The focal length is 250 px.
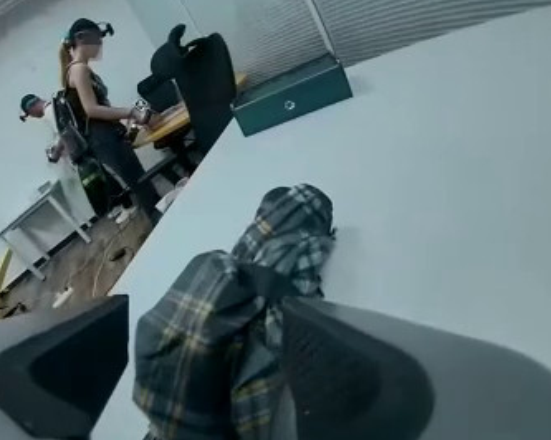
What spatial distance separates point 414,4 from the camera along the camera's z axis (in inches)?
26.11

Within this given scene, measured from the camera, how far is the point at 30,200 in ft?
6.344

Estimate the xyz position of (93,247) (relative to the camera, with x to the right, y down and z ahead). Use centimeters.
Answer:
(-176.6, 34.6, 208.0)

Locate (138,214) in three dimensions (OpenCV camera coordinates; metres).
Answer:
(-1.333, -0.020, 2.219)

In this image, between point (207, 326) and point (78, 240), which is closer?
point (207, 326)

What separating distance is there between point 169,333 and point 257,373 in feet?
0.158

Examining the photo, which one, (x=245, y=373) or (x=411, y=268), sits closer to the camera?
(x=245, y=373)

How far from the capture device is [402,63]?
1.502ft

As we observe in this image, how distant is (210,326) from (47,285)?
9.367 feet

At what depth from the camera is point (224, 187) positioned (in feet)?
1.285

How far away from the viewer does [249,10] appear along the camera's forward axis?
1.102 meters

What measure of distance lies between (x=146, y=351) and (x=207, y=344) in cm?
3.4

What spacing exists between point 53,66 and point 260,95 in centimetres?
292.4

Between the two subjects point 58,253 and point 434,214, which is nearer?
point 434,214

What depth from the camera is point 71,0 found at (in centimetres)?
149.1

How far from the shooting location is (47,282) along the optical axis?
6.191 feet

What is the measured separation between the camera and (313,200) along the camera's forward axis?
0.212 m

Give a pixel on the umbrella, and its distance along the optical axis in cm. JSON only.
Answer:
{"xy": [219, 363], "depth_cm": 11.5}
